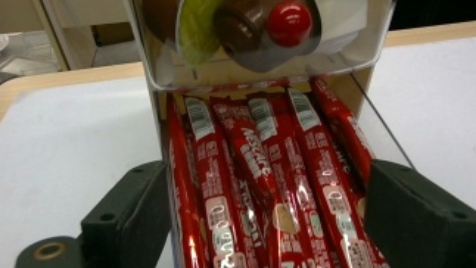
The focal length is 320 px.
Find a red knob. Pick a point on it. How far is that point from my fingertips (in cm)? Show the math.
Where the fingertips would meet: pixel (270, 179), depth: about 11.4 cm
Red knob: pixel (289, 21), depth: about 12.3 cm
Forward = object depth - fingertip depth = 12.3 - 11.4 = 0.9 cm
Right of the fingertips: about 0.8 cm
Down from the fingertips: about -6.0 cm
Total distance = sqrt(forward^2 + right^2 + down^2) = sqrt(0.9^2 + 0.8^2 + (-6.0)^2) = 6.1 cm
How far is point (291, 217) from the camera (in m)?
0.142
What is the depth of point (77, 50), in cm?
158.6
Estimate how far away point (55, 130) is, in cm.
30.4
